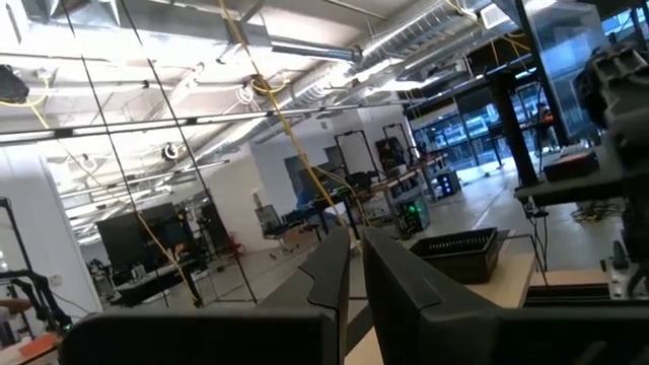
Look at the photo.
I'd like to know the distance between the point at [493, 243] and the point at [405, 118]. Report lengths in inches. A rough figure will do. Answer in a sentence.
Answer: A string stretched from the point at [493, 243] to the point at [405, 118] would measure 201 inches.
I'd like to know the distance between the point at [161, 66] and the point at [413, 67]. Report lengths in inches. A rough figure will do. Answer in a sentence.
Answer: A string stretched from the point at [161, 66] to the point at [413, 67] would measure 139 inches.
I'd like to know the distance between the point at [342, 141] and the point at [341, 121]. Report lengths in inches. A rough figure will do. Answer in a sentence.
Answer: A string stretched from the point at [342, 141] to the point at [341, 121] would measure 15 inches.
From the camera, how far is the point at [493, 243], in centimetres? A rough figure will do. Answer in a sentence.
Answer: Seen from the camera, the point at [493, 243] lies at a depth of 55 centimetres.
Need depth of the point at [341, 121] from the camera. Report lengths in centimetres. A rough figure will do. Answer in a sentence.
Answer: The distance from the camera to the point at [341, 121] is 558 centimetres.
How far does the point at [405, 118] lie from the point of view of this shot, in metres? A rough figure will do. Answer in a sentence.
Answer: The estimated depth of the point at [405, 118] from the camera is 5.39 metres.
